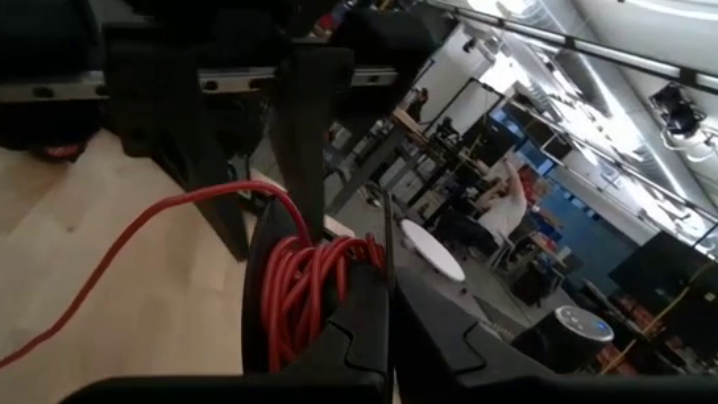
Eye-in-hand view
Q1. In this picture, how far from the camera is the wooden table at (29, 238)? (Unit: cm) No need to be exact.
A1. Around 38 centimeters.

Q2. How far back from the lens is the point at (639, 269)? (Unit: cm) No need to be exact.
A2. It's roughly 248 centimeters from the lens.

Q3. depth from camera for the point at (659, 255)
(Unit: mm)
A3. 2425 millimeters.

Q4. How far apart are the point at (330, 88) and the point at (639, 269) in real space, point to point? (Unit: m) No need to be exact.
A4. It's about 2.85 meters.

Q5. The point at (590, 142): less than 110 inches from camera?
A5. nope

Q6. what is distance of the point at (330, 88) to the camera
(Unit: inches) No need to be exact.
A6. Roughly 7 inches from the viewpoint.

